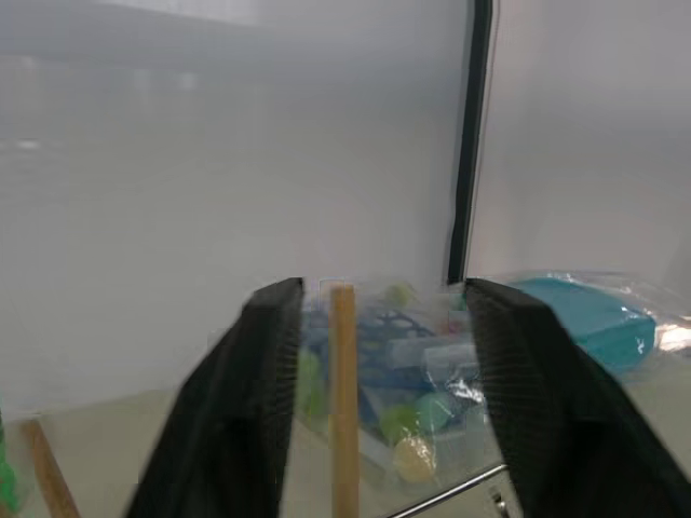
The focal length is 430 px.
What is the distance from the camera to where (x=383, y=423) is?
1.284ft

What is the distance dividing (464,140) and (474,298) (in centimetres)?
90.8

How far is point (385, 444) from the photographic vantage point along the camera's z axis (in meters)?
0.384

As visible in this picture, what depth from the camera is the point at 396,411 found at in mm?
390

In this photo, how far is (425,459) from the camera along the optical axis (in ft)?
1.219

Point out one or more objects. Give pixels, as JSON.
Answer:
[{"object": "wooden chopstick", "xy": [343, 400]}]

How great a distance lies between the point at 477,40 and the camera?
87.8 centimetres

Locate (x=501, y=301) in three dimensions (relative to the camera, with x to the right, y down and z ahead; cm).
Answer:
(3.1, 0.8, 8.4)

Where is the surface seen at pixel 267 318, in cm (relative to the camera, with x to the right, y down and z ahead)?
(-1.4, 1.0, 7.7)

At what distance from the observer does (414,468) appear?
36.9cm

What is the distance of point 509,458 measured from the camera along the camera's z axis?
8.0 centimetres

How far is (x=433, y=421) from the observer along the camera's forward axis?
1.269ft
